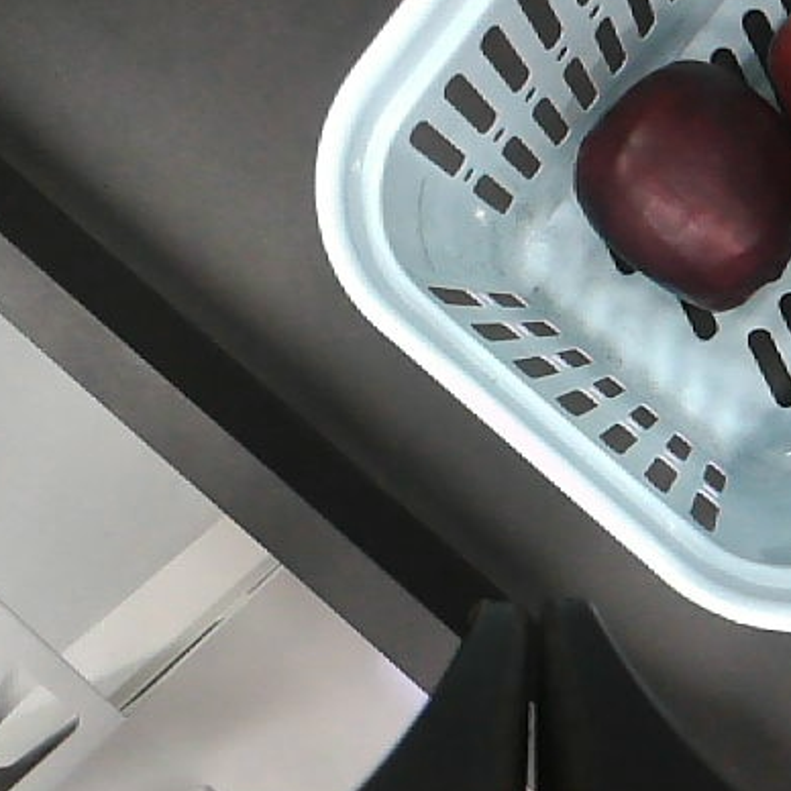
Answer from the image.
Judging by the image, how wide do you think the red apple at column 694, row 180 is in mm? 79 mm
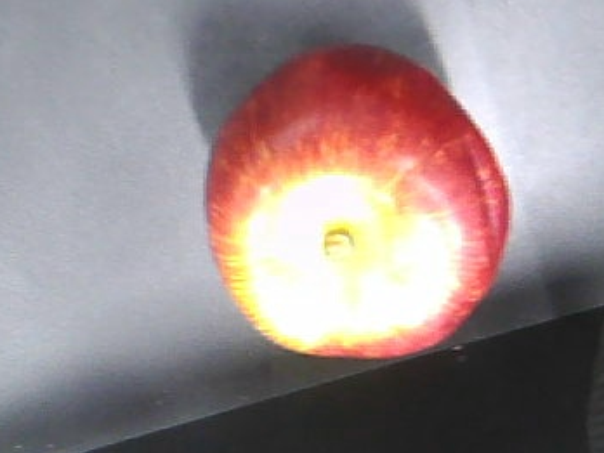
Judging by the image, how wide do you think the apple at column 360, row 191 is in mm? 68 mm
